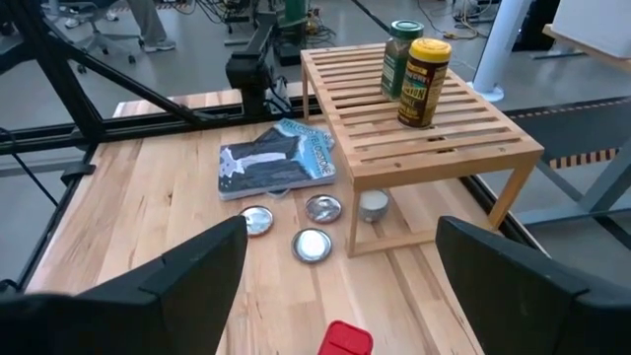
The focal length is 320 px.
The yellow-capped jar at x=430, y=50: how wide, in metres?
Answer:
0.046 m
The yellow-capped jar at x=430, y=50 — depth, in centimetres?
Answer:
Somewhere near 37.4 cm.
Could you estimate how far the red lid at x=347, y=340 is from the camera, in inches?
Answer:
It's roughly 12.5 in from the lens.
